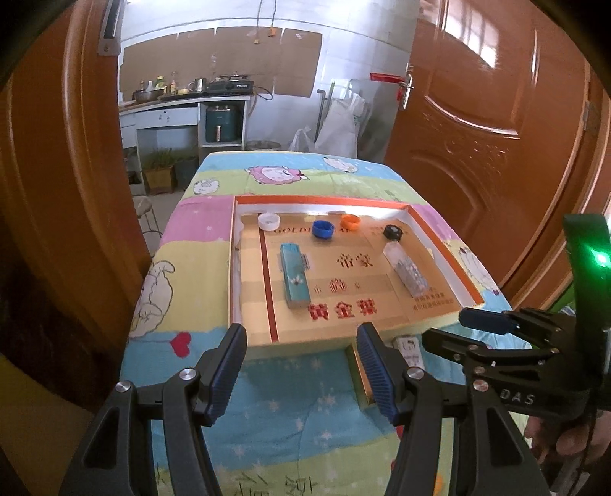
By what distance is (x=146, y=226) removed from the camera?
49.66 inches

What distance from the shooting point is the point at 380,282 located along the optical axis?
275 millimetres

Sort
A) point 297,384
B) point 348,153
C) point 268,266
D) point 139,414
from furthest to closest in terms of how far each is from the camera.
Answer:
point 348,153 → point 268,266 → point 297,384 → point 139,414

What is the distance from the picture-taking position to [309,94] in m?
1.643

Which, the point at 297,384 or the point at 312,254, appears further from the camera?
the point at 312,254

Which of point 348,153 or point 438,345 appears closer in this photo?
point 438,345

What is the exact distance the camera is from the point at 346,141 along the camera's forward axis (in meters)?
1.319

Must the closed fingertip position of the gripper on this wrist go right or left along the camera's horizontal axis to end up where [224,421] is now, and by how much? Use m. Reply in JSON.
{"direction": "left", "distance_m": 0.061}

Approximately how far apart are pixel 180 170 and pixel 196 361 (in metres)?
1.790

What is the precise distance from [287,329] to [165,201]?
1.727 metres

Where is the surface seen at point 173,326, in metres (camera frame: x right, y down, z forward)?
(-0.123, 0.057, 0.194)

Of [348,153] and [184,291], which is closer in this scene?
[184,291]

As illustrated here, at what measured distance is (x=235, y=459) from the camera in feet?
0.404

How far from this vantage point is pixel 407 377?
7.2cm

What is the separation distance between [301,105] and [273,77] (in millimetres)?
354

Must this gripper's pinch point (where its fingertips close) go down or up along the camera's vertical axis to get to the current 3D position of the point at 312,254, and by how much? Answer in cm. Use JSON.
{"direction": "up", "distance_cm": 5.0}

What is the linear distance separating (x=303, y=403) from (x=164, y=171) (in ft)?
6.086

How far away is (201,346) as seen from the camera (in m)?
0.186

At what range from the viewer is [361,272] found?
0.280 metres

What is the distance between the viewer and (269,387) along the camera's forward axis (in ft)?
0.570

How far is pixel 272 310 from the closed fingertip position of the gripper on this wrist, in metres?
0.103

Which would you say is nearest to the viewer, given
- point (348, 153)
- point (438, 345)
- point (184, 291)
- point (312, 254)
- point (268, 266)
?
point (438, 345)

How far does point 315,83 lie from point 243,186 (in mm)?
1880

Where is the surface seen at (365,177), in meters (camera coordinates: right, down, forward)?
(0.151, -0.218, 0.533)

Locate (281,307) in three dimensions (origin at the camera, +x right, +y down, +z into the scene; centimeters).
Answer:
(-2.2, 4.1, 23.2)

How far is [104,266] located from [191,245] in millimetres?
126

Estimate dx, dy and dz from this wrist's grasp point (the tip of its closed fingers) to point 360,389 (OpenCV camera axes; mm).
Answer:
(48, 69, 43)
